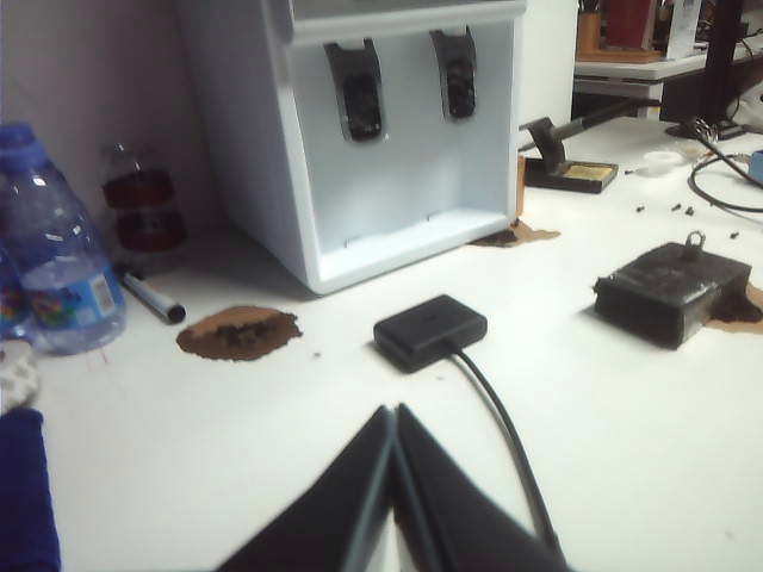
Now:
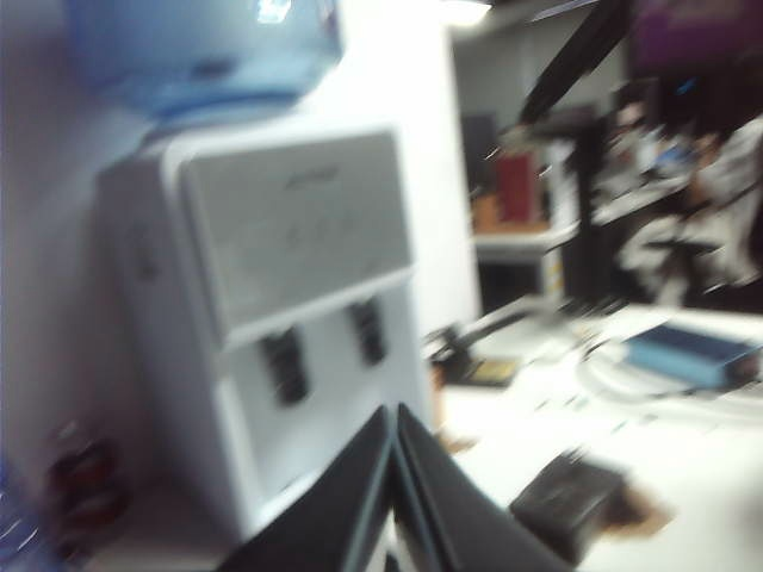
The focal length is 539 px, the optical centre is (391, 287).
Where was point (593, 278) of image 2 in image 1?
[722, 93]
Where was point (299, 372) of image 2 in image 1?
[373, 104]
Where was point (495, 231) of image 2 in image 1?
[596, 56]
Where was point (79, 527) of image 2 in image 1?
[131, 251]
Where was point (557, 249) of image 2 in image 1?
[665, 84]
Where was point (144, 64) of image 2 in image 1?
out of view
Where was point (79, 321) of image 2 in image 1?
[134, 27]
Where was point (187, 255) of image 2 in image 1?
out of view
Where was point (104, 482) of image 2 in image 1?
[157, 208]
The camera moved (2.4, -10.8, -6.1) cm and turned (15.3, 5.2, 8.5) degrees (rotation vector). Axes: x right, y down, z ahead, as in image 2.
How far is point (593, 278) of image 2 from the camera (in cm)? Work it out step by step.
In image 1: (722, 93)
Lens distortion: small
With the camera's turn undone = (722, 93) rotated by (-15.3, -5.2, -8.5) degrees = (621, 212)
Shift in y = 212 - 278 = -66 px
Pixels from centre = 212 - 287 = -75 px
Depth = (focal length · move down - pixels from centre · move ahead) / shift = (539 · (-10.8) - (-75) · (-6.1)) / (-66) = (-5821.2 - 457.5) / (-66) = -6278.7 / (-66) = 95.1 cm
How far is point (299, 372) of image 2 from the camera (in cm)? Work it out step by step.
In image 1: (373, 104)
Lens distortion: small
With the camera's turn undone = (373, 104) rotated by (-15.3, -5.2, -8.5) degrees = (310, 261)
Shift in y = 261 - 372 = -111 px
Pixels from centre = 261 - 287 = -26 px
Depth = (focal length · move down - pixels from centre · move ahead) / shift = (539 · (-10.8) - (-26) · (-6.1)) / (-111) = (-5821.2 - 158.6) / (-111) = -5979.8 / (-111) = 53.9 cm
